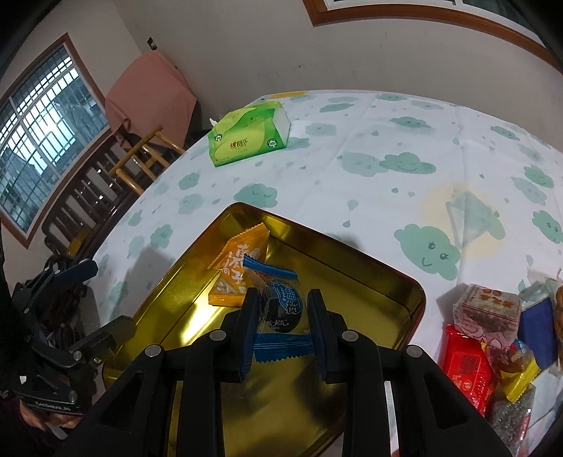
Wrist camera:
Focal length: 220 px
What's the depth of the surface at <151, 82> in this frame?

138.8 cm.

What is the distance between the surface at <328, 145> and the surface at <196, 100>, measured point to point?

215.8 cm.

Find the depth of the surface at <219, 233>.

19.4 cm.

